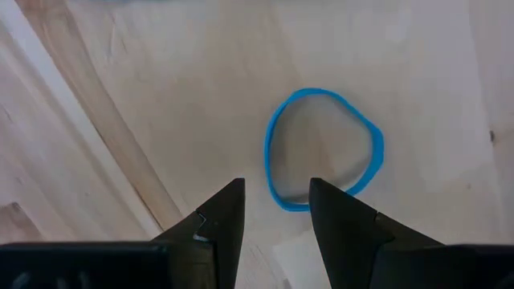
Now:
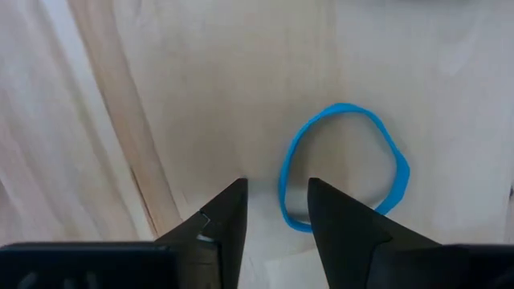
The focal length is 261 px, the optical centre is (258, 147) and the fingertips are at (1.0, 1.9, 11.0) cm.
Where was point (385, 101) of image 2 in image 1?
[344, 80]
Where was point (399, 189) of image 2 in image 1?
[378, 158]
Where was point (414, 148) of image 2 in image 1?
[383, 117]
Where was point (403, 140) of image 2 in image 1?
[371, 112]
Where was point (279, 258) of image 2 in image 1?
[281, 242]
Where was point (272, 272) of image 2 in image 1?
[279, 256]
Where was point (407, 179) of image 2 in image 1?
[383, 148]
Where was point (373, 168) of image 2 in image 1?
[350, 143]
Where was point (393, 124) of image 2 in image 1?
[357, 99]
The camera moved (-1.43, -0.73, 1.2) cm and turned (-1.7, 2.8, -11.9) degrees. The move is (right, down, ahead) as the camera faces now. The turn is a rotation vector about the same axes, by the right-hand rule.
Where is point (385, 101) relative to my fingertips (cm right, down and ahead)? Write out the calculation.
In image 1: (344, 80)
Lens distortion: small
Without the rotation = (344, 80) rotated by (1.7, -2.8, 11.9) degrees = (343, 91)
Shift in x = 343 - 385 = -42 px
Pixels from centre = 343 - 258 = 85 px
Depth = (focal length * move right - pixels from centre * move ahead) / shift = (261 * (-1.43) - 85 * 1.2) / (-42) = (-373.23 - 102) / (-42) = -475.23 / (-42) = 11.3 cm
Right of the camera = (x - centre x) * depth / focal length = (385 - 258) * 11.3 / 261 = 5.5 cm
Down from the camera = (y - centre y) * depth / focal length = (101 - 147) * 11.3 / 261 = -2.0 cm
Offset = (right, down, depth) - fingertips = (5.5, -2.0, 11.3) - (1.0, 1.9, 11.0) = (4.5, -3.9, 0.3) cm
Would closing now pinch that exact spot? no
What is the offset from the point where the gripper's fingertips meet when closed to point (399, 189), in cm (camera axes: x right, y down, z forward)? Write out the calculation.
In image 1: (378, 158)
Lens distortion: small
Without the rotation = (378, 158) rotated by (1.7, -2.8, 11.9) degrees = (359, 173)
Shift in x = 359 - 399 = -40 px
Pixels from centre = 359 - 258 = 101 px
Depth = (focal length * move right - pixels from centre * move ahead) / shift = (261 * (-1.43) - 101 * 1.2) / (-40) = (-373.23 - 121.2) / (-40) = -494.43 / (-40) = 12.4 cm
Right of the camera = (x - centre x) * depth / focal length = (399 - 258) * 12.4 / 261 = 6.7 cm
Down from the camera = (y - centre y) * depth / focal length = (189 - 147) * 12.4 / 261 = 2.0 cm
Offset = (right, down, depth) - fingertips = (6.7, 2.0, 12.4) - (1.0, 1.9, 11.0) = (5.7, 0.1, 1.4) cm
Would closing now pinch that exact spot? no
